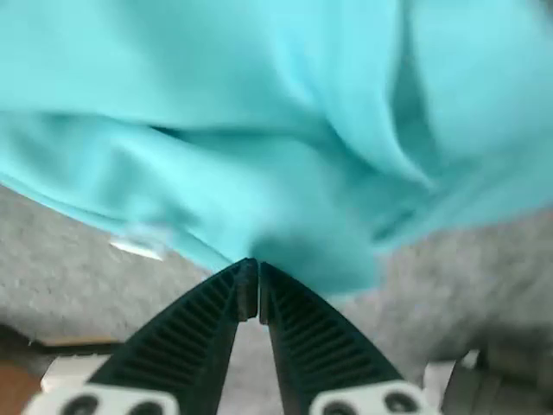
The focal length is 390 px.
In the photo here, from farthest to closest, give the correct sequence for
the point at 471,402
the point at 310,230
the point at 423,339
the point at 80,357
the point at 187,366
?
the point at 80,357
the point at 423,339
the point at 471,402
the point at 310,230
the point at 187,366

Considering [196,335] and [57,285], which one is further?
[57,285]

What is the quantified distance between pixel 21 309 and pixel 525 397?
0.27m

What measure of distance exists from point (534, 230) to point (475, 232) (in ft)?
0.07

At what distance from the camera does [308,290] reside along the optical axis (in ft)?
0.38

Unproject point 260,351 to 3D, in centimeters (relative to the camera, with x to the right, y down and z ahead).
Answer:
(-1.4, 8.3, 22.6)

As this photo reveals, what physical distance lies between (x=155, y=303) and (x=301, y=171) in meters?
0.13

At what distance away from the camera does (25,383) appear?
11.03 inches

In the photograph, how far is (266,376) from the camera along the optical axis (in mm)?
240

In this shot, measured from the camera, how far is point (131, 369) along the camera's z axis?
3.22 inches

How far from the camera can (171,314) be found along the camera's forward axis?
0.331 ft

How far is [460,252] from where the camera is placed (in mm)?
168

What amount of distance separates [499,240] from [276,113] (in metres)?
0.11

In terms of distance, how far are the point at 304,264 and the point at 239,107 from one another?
61 millimetres

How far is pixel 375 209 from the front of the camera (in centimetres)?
14.1

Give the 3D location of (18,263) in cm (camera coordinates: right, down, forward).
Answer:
(-14.2, 2.9, 20.8)

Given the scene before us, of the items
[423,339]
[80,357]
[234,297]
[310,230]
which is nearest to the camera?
[234,297]

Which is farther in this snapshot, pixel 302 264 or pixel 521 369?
pixel 521 369

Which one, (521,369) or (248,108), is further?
(521,369)

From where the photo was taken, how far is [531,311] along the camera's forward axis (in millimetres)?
182

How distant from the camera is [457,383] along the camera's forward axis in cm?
17.5

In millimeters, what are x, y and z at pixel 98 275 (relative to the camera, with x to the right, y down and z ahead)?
(-98, 35, 206)

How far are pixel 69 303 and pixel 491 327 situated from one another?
0.741 feet
